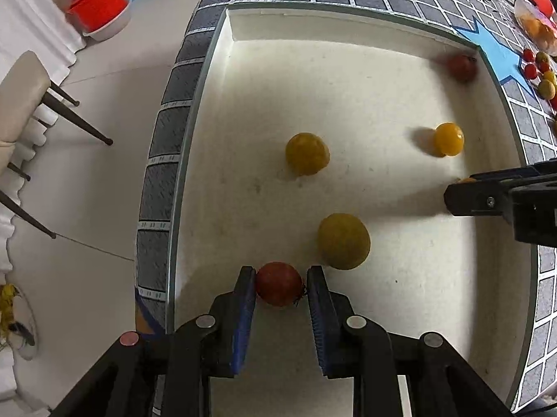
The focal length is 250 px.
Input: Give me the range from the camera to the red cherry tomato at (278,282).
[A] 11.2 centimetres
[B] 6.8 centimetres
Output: A
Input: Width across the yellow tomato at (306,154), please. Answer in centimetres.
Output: 2.3 centimetres
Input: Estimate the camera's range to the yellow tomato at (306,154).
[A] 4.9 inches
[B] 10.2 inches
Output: A
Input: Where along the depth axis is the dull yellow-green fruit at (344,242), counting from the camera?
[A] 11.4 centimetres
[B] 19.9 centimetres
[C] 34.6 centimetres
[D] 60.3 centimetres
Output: A
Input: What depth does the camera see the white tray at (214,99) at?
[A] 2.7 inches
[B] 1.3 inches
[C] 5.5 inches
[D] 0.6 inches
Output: C
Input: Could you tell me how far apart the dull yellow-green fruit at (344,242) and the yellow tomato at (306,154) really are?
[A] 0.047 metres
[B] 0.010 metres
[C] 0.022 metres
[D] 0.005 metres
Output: A
